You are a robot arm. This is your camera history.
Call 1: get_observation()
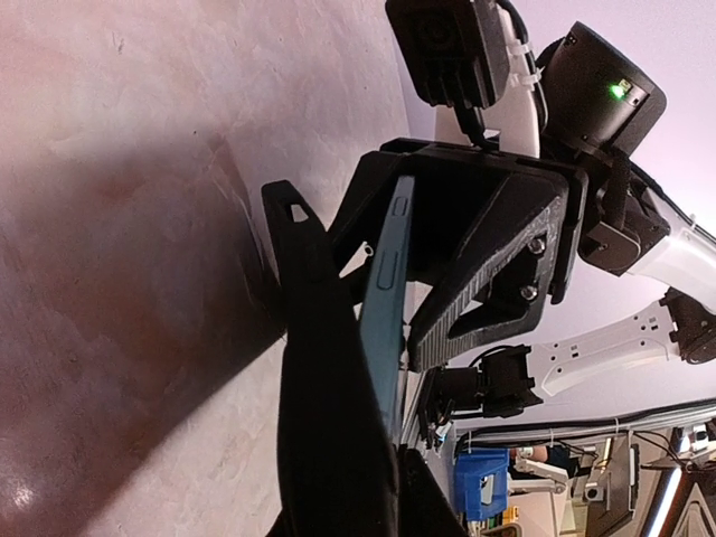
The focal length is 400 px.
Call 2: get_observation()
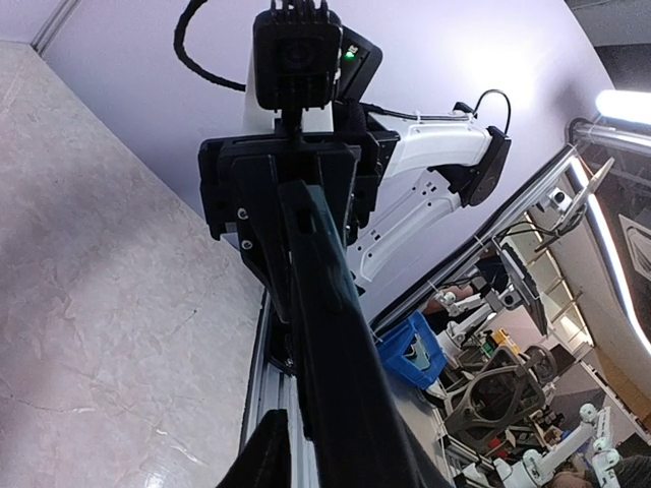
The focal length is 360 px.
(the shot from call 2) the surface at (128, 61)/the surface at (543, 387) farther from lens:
the surface at (543, 387)
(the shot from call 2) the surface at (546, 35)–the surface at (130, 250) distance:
89.9 centimetres
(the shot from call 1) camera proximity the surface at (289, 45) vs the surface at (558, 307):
the surface at (289, 45)
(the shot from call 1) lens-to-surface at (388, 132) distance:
45.1 centimetres
